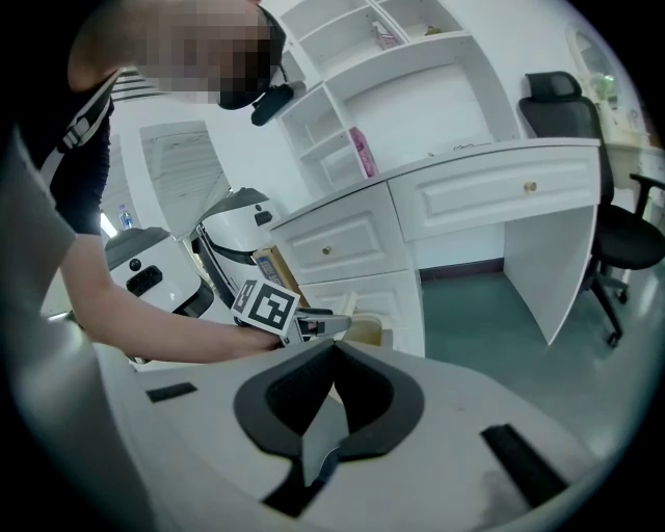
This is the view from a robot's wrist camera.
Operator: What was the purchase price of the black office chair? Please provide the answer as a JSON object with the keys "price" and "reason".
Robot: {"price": null, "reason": "The purchase price cannot be determined from the photo."}
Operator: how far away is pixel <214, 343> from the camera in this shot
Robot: 18.5 cm
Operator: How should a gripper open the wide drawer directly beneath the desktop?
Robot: Grasp its knob and pull outward gently.
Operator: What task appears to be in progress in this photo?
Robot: A person appears to be operating a hand-held gripper bearing a black-and-white marker next to a white desk.
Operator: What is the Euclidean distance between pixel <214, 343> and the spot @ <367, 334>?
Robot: 40.5 cm
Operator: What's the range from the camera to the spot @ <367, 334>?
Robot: 45.4 cm
